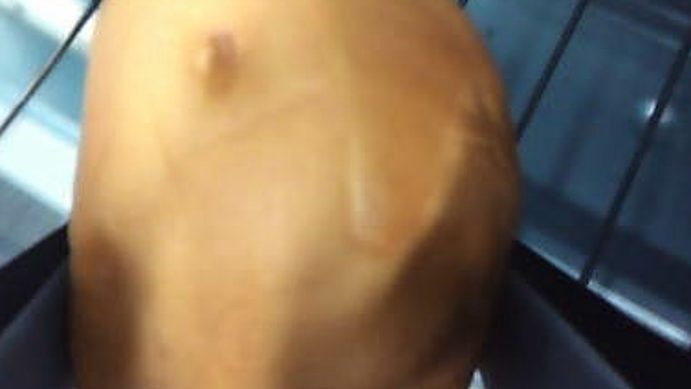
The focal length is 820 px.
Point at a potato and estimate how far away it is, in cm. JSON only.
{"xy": [288, 199], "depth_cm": 8.3}
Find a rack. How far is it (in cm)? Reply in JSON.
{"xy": [649, 123], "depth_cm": 25.0}
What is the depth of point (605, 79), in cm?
25.7
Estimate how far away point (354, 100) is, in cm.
8.6
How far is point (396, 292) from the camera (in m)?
0.086
